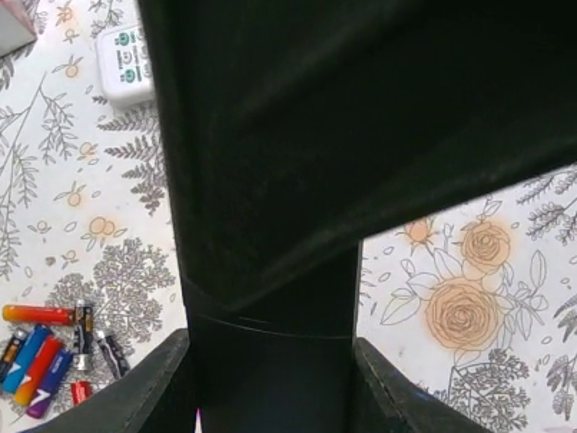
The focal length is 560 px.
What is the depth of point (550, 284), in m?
0.308
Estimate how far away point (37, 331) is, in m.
0.332
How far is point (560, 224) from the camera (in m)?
0.312
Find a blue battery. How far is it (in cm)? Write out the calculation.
Position in the image: (40, 331)
Opposite edges: (5, 392), (44, 325)
Span in the image = sqrt((44 - 5)^2 + (392 - 325)^2) = 78 px
True span: about 4.5 cm
Depth = focal length * true span / span in the image = 560 * 4.5 / 78 = 32.3 cm
